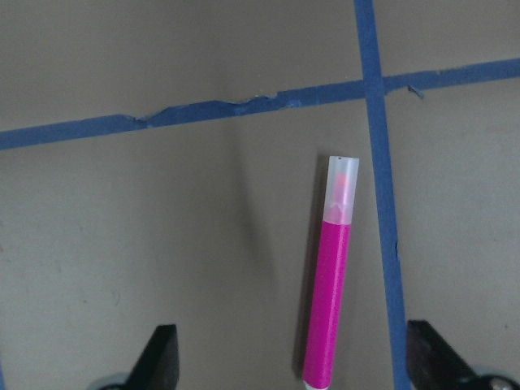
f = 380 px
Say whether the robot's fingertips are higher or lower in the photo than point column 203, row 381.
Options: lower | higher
higher

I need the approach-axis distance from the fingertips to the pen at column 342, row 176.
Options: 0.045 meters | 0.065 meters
0.045 meters

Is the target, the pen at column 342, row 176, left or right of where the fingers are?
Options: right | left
right

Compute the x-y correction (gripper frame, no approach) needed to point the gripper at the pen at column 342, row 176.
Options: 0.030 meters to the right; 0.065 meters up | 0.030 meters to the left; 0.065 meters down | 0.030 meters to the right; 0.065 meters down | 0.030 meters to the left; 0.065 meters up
0.030 meters to the right; 0.065 meters up

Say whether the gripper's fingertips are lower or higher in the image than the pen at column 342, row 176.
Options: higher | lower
lower

